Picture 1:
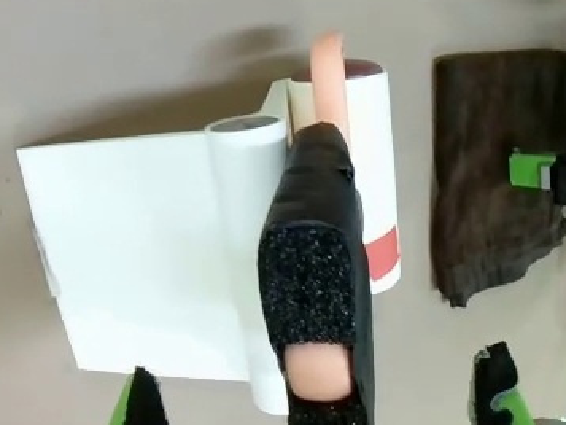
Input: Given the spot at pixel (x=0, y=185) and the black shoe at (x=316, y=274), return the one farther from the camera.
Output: the spot at pixel (x=0, y=185)
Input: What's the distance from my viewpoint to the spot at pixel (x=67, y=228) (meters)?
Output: around 0.219 meters
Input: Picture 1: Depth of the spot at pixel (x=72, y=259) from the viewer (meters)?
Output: around 0.223 meters
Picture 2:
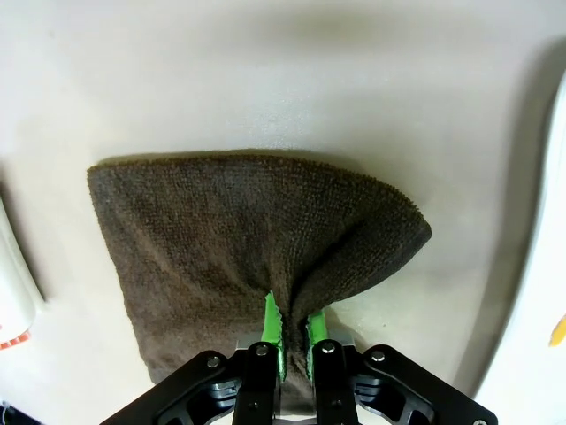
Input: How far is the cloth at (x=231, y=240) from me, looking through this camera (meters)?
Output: around 0.137 meters
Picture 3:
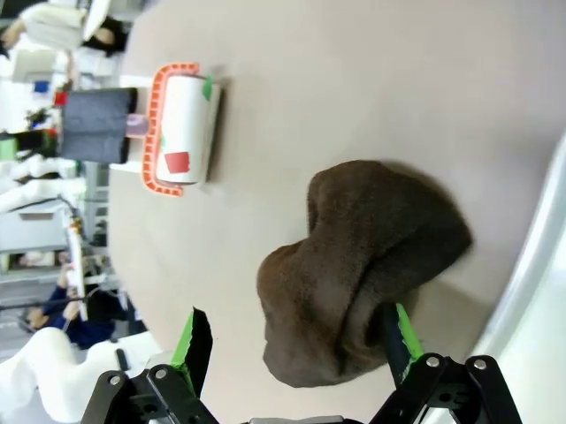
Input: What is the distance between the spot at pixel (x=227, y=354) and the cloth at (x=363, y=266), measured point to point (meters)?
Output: around 0.258 meters
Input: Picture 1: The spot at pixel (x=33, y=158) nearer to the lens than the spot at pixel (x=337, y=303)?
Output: nope
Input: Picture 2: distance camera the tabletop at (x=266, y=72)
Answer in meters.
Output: around 0.116 meters
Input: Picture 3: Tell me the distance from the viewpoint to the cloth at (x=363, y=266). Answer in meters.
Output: around 0.147 meters
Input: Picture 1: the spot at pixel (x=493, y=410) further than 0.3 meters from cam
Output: nope
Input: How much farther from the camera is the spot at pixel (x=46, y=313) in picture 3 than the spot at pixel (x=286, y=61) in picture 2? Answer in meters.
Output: 1.863 meters
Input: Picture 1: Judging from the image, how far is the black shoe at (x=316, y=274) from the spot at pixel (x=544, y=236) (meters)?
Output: around 0.369 meters
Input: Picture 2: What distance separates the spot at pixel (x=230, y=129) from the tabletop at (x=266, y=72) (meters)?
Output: around 0.028 meters
